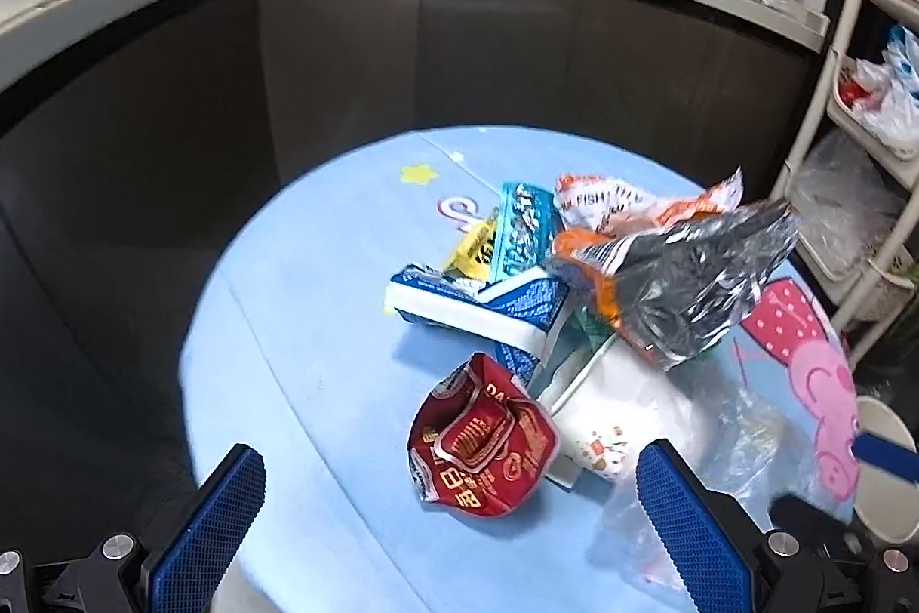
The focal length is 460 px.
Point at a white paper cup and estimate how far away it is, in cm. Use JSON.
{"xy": [607, 419], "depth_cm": 22.5}
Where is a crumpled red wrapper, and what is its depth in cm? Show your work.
Pixel: (479, 449)
Opposite edges: (421, 499), (529, 398)
Size in the image = √((529 - 421)² + (499 - 398)²) = 148 px
Physical size ≈ 7.6 cm
Depth = focal length × physical size / size in the image = 460 × 7.6 / 148 = 23.6 cm
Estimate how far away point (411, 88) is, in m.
0.85
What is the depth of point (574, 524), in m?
0.23
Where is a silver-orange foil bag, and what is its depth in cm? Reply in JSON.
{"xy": [685, 275], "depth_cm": 18.1}
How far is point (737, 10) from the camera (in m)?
0.67
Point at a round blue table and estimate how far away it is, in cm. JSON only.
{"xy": [315, 419], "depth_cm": 26.2}
